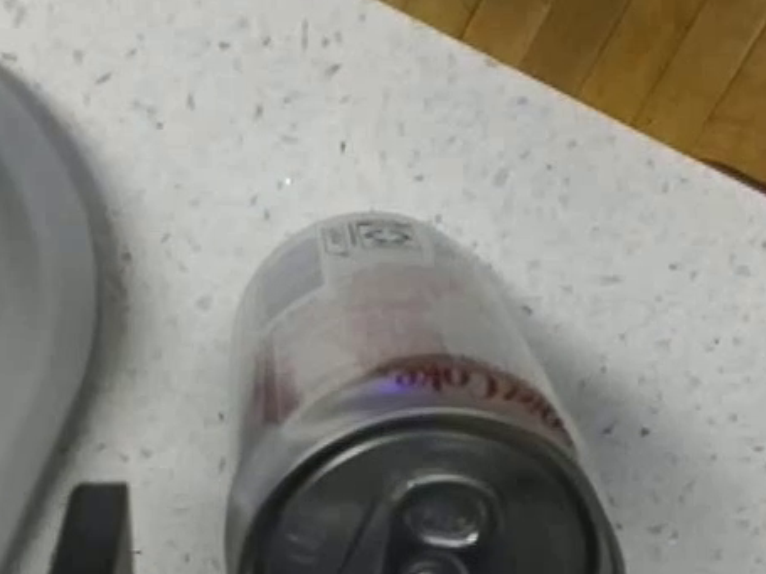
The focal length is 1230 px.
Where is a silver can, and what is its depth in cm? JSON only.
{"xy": [426, 566], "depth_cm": 17.0}
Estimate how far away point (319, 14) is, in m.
0.24
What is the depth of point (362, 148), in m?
0.25
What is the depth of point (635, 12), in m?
1.08
